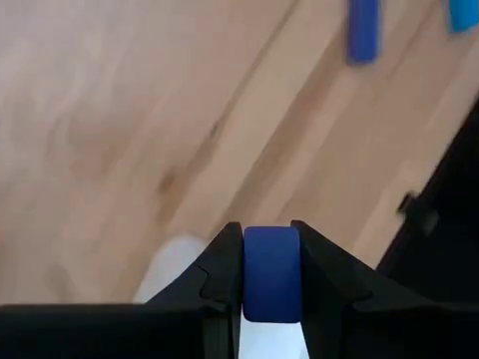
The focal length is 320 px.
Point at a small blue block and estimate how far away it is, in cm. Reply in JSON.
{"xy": [271, 300], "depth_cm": 8.2}
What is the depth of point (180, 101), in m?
0.242
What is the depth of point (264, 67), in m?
0.260
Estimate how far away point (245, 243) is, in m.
0.086
